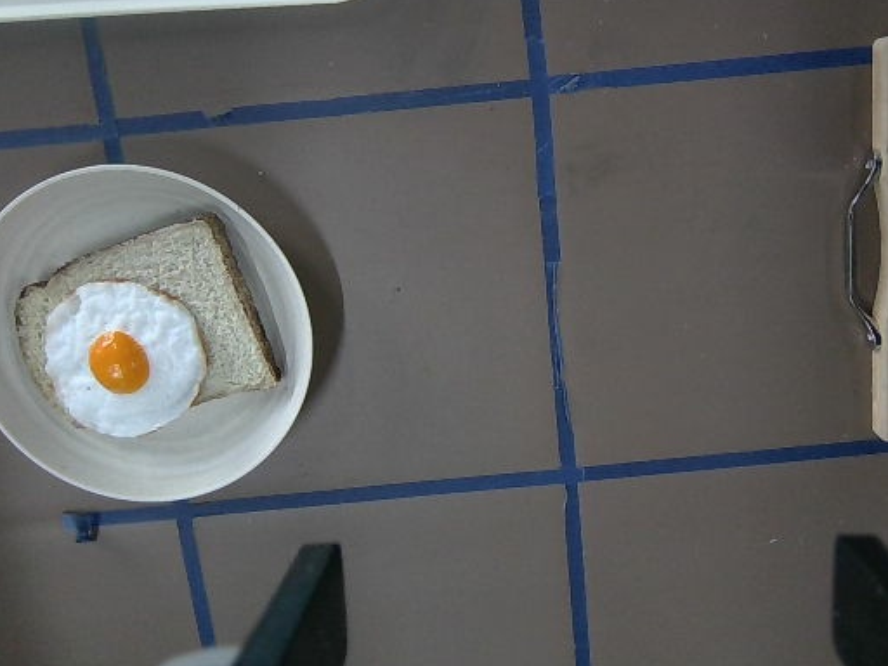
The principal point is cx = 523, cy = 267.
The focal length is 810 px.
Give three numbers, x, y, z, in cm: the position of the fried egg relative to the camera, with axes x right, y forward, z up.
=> (-22.3, 45.2, -4.8)
